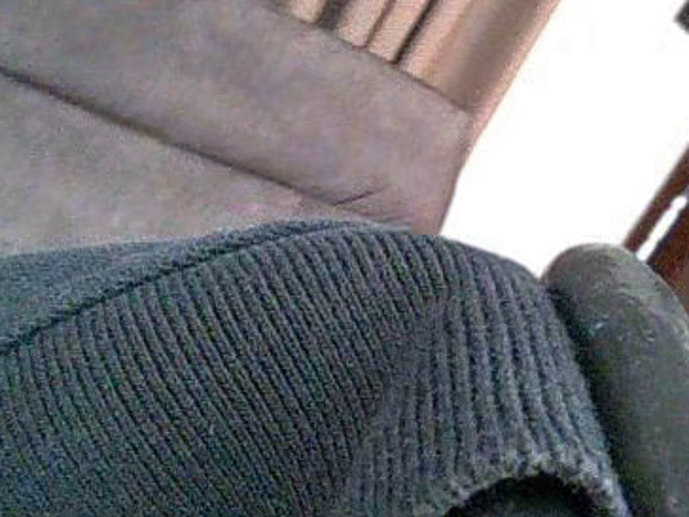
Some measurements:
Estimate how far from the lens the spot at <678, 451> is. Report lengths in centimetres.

5.9

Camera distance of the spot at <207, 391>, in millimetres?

83

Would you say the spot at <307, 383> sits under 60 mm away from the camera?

No

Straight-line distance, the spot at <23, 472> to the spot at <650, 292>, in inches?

2.7

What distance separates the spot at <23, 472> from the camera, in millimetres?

86

